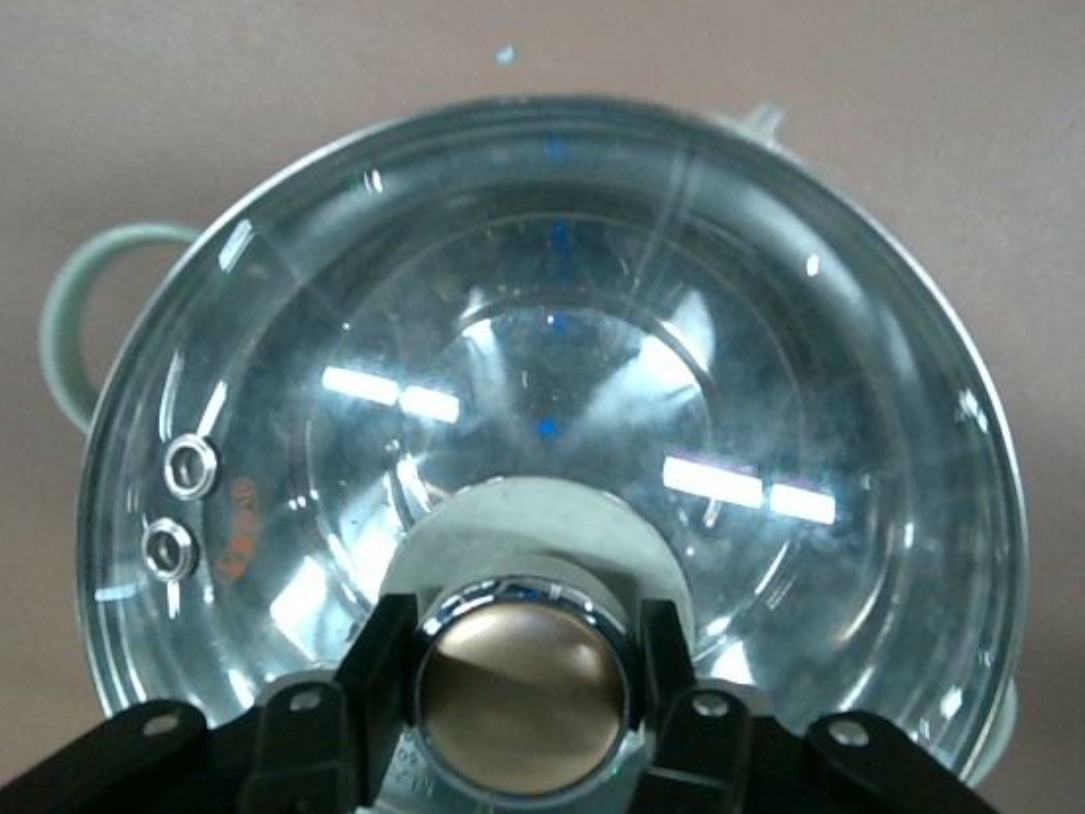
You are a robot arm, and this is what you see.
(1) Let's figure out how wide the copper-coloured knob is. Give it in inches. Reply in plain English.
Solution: Probably around 1.5 inches.
